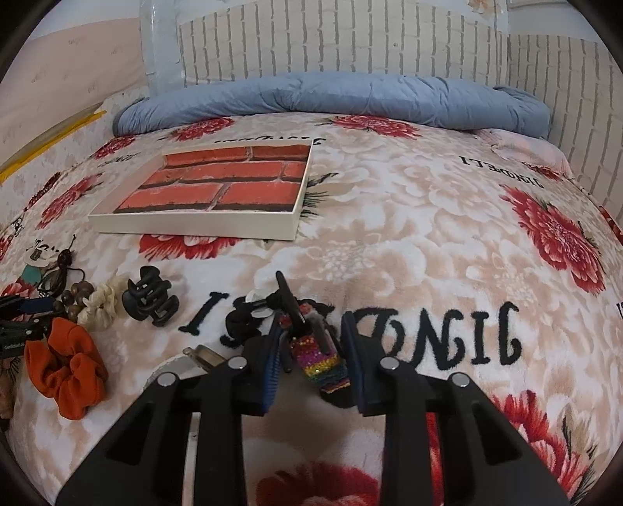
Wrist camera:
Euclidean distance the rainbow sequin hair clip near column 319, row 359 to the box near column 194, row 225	21 centimetres
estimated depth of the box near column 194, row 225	24 centimetres
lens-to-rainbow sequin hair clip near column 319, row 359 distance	10 centimetres
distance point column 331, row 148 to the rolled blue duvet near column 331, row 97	40 centimetres
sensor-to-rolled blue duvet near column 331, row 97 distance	69 centimetres
